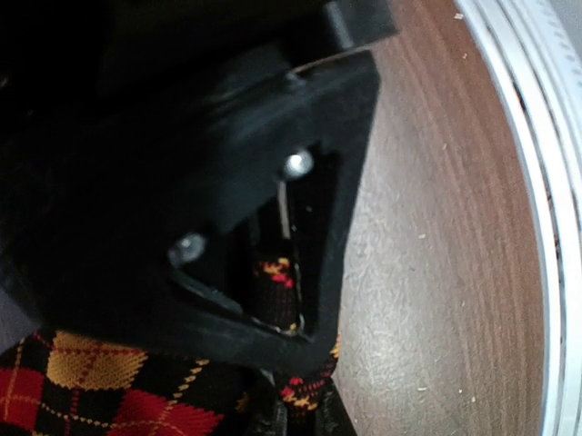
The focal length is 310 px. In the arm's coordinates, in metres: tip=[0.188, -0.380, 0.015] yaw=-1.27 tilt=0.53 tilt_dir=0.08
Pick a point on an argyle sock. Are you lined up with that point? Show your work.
Argyle sock: pixel (91, 386)
Going straight down, the gripper lands at: (302, 385)
Error right in the image ~ -0.078 m
Error up in the image ~ -0.006 m
Image right, in the arm's axes = (cos(yaw), sin(yaw)) = (cos(-1.27), sin(-1.27)) = (0.296, -0.955)
Image up, in the arm's axes = (-sin(yaw), cos(yaw)) = (0.955, 0.296)
Move = error right * image right + error up * image up = -0.078 * (0.296, -0.955) + (-0.006) * (0.955, 0.296) = (-0.029, 0.073) m
Target = tip + move = (0.188, -0.380) + (-0.029, 0.073) = (0.159, -0.307) m
Distance to move = sqrt((-0.029)**2 + 0.073**2) = 0.079 m
Lined up (within 0.02 m)? 0.079 >= 0.02, so no
